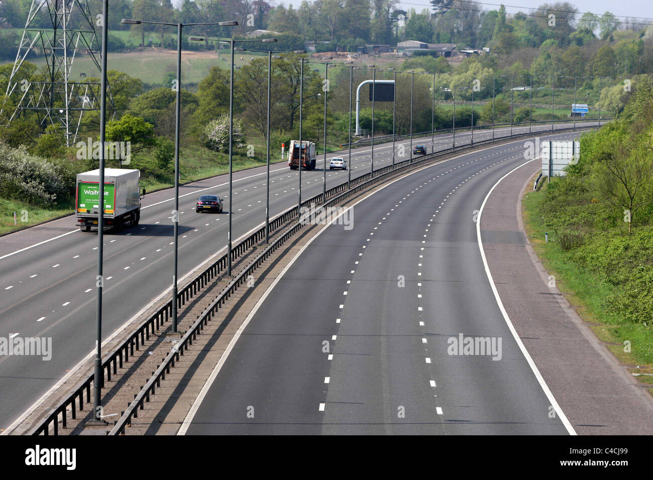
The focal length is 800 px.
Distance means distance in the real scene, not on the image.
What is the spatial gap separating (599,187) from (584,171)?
19.5 m

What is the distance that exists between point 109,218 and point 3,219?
9.66m

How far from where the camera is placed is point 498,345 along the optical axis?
1185 inches

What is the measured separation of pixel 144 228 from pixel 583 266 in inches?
1147

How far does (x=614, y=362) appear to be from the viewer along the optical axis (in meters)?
28.8

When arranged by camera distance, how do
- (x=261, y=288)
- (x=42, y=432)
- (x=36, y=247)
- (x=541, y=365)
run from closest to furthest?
(x=42, y=432), (x=541, y=365), (x=261, y=288), (x=36, y=247)

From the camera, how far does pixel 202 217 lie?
62625 millimetres

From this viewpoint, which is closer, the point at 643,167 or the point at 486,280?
the point at 486,280

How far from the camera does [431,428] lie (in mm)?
20875

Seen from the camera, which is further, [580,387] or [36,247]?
[36,247]

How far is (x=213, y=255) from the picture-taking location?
1836 inches

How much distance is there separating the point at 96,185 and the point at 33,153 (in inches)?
1031

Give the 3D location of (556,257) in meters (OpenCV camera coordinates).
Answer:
(14.07, 1.09, 49.06)

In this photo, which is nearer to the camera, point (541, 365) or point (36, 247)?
point (541, 365)

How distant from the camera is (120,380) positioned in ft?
79.9

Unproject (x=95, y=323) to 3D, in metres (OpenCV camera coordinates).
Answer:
(-8.91, 3.22, 30.94)

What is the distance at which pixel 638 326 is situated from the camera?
3303 centimetres

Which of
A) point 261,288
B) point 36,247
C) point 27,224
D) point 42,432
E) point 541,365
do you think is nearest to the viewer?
point 42,432

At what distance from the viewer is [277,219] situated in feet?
185

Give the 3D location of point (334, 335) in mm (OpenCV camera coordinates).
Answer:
(298, 3639, 30703)

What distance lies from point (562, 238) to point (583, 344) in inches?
867

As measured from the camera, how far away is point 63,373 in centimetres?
2498

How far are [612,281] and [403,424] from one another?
23.4 meters
